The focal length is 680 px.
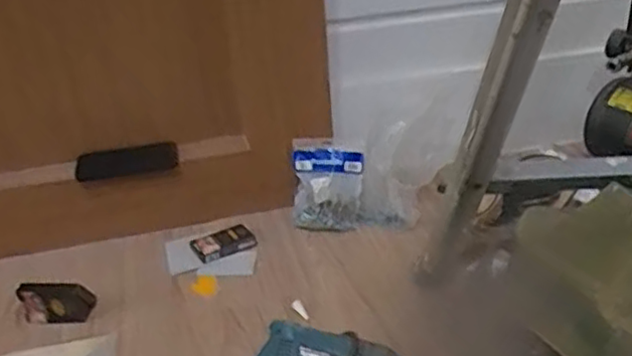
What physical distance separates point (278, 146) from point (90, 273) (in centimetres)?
36.4

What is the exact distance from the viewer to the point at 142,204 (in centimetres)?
113.8

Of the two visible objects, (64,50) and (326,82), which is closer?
(326,82)

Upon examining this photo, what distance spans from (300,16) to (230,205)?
345mm

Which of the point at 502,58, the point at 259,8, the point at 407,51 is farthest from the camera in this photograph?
the point at 407,51

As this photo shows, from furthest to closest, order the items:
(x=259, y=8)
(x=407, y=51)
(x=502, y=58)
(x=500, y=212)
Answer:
(x=407, y=51) → (x=259, y=8) → (x=500, y=212) → (x=502, y=58)

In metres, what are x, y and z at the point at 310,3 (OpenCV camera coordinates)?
(-0.009, -0.277, 1.077)

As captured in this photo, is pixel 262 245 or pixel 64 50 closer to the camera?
pixel 262 245

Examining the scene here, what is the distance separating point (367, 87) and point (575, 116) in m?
0.368

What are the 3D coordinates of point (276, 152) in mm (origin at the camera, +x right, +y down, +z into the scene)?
(-68, -44, 1157)

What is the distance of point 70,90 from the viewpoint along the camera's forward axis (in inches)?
54.27

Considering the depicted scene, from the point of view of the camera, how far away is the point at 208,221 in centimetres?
117.3

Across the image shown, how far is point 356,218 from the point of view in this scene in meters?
1.117

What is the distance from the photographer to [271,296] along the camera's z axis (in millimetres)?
970

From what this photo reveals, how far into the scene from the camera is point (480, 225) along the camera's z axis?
0.959 meters

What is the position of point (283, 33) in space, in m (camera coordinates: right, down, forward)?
(-0.052, -0.229, 1.076)

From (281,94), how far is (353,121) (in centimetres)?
17.2

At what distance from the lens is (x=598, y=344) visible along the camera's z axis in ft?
2.114

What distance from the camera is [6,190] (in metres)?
1.049

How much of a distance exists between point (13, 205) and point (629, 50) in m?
1.020

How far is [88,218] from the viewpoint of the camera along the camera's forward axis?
1.118 meters

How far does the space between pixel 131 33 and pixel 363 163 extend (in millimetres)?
496

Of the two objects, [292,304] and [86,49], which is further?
[86,49]
